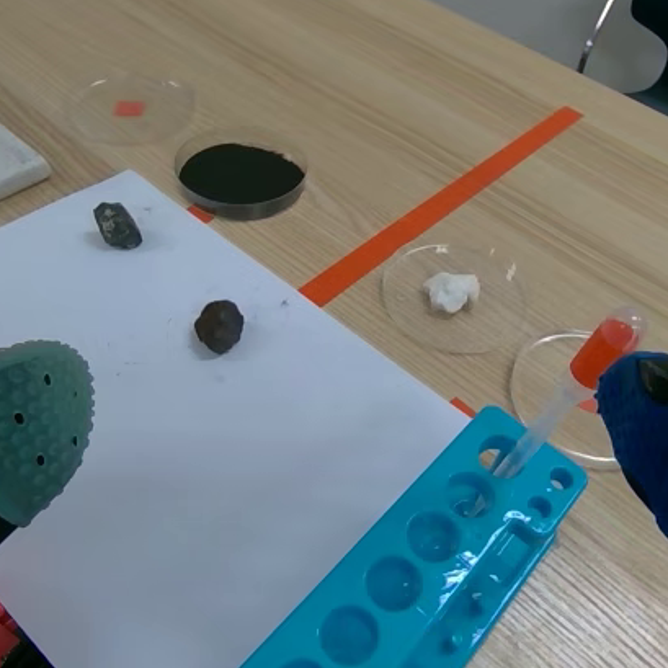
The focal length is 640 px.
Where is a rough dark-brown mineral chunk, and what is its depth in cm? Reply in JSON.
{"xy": [221, 324], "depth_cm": 34.0}
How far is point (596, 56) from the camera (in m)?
1.254
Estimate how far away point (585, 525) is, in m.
0.318
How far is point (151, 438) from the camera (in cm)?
31.5
